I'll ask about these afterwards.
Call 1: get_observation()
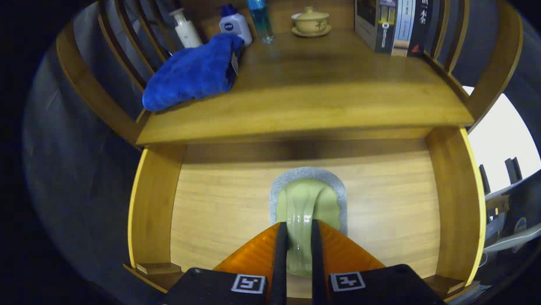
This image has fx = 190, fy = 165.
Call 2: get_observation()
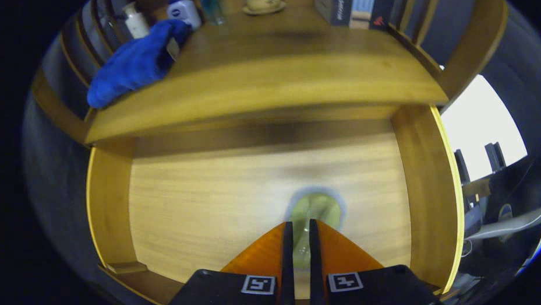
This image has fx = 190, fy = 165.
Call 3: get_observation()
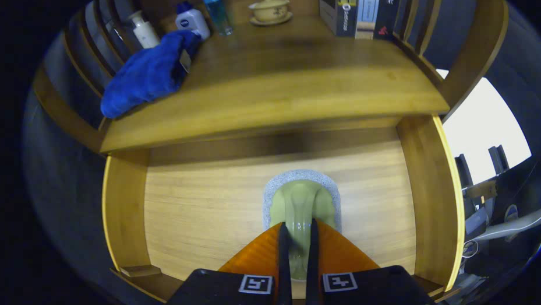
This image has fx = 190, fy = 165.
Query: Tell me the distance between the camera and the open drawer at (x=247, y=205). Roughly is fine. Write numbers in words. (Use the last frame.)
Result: Twenty-five centimetres
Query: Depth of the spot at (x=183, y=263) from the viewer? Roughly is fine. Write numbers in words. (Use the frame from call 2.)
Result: Twenty-two centimetres
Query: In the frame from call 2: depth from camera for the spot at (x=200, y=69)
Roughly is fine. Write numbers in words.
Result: Twenty-one centimetres
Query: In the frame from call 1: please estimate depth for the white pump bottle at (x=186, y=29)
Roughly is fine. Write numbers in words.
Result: Thirty-one centimetres
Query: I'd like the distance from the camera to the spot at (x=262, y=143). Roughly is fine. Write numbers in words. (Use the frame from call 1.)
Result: Thirty-three centimetres
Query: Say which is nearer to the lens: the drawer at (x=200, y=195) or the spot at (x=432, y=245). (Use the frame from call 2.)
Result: The spot at (x=432, y=245)
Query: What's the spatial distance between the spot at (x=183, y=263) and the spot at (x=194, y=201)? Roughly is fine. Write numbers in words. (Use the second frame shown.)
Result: Twelve centimetres
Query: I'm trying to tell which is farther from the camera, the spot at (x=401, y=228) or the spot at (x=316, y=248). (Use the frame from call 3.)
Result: The spot at (x=401, y=228)
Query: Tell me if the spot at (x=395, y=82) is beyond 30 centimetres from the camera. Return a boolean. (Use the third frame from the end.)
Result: False
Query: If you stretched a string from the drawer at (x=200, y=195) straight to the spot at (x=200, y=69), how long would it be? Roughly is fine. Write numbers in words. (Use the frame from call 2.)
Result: Twenty centimetres
